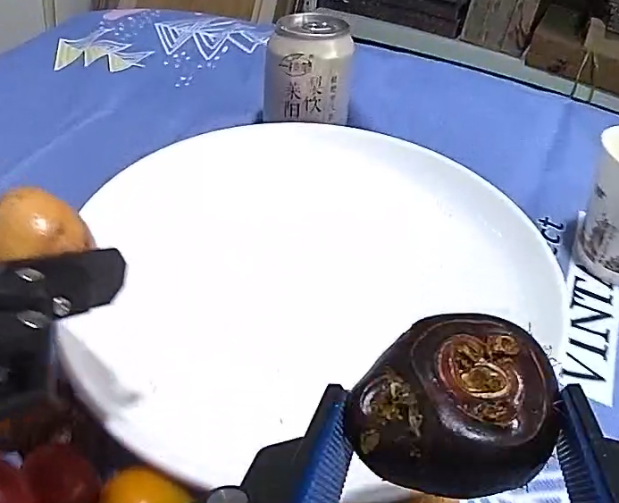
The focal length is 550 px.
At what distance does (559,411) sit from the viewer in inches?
3.99

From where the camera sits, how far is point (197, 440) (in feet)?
0.67

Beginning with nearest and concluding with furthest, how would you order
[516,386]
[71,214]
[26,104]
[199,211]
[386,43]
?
[516,386]
[71,214]
[199,211]
[26,104]
[386,43]

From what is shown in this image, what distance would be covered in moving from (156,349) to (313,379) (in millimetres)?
76

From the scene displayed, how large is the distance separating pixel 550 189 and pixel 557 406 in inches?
12.51

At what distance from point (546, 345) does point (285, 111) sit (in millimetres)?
247

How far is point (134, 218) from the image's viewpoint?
12.02 inches

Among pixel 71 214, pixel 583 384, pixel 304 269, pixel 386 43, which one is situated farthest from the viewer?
pixel 386 43

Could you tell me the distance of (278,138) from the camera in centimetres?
35.5

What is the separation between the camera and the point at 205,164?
0.34m

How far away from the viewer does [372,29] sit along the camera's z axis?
1328 mm

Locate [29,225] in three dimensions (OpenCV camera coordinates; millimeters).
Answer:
(-89, -8, 157)

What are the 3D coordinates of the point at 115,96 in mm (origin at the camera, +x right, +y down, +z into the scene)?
(-182, -136, 467)

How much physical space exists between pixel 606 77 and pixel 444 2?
0.43 m

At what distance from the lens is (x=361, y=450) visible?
10.7 cm

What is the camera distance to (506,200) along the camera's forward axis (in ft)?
1.01

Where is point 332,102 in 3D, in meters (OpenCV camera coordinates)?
(0.014, -0.106, 0.385)

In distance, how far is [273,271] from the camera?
299 millimetres

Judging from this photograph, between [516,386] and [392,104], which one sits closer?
[516,386]

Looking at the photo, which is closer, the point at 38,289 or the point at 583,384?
the point at 38,289

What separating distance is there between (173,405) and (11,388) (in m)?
0.13

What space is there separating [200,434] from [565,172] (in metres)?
0.34
